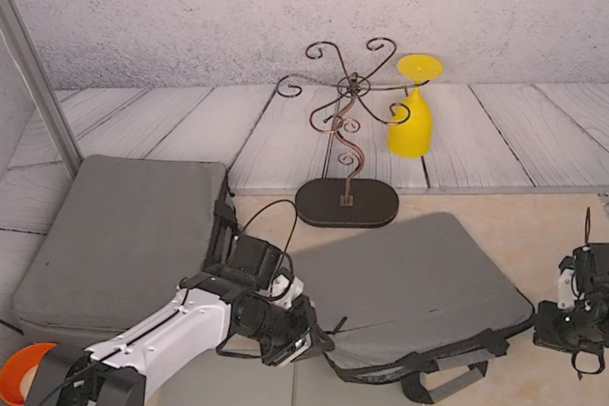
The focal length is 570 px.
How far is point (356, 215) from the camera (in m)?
1.178
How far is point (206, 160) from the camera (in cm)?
120.0
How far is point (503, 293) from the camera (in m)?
1.032
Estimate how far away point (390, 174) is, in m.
1.248
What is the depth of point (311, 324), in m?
0.782
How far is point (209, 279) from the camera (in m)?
0.696
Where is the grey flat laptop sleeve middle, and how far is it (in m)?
(108, 254), 1.027 m
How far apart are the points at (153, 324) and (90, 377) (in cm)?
8.3
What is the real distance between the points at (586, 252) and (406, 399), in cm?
35.5
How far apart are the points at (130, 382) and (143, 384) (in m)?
0.011
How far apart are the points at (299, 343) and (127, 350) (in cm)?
32.9
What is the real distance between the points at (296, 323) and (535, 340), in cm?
36.3
